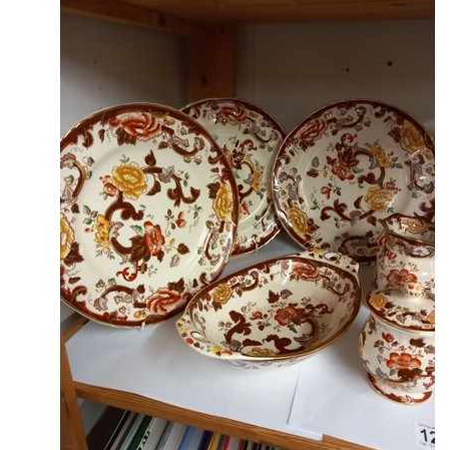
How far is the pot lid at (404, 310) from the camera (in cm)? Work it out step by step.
Edge pixels: (366, 301), (434, 317)
Actual span ≈ 8.6 cm
Span in the image = √((434 - 366)² + (317 - 301)²) = 70 px
Focal length ≈ 430 px
Distance from the camera = focal length · actual span / span in the image = 430 · 8.6 / 70 = 52.8 cm
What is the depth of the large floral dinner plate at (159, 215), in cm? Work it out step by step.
Edge pixels: (142, 102), (142, 326)
Actual span ≈ 35.5 cm
Span in the image = 326 - 102 = 224 px
Distance from the camera = focal length · actual span / span in the image = 430 · 35.5 / 224 = 68.1 cm
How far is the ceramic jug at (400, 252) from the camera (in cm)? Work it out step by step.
Edge pixels: (404, 216), (404, 293)
Actual span ≈ 11.8 cm
Span in the image = 293 - 216 = 77 px
Distance from the camera = focal length · actual span / span in the image = 430 · 11.8 / 77 = 65.9 cm
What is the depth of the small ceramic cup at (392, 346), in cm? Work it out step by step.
Edge pixels: (395, 290), (395, 401)
Actual span ≈ 13.7 cm
Span in the image = 401 - 290 = 111 px
Distance from the camera = focal length · actual span / span in the image = 430 · 13.7 / 111 = 53.1 cm
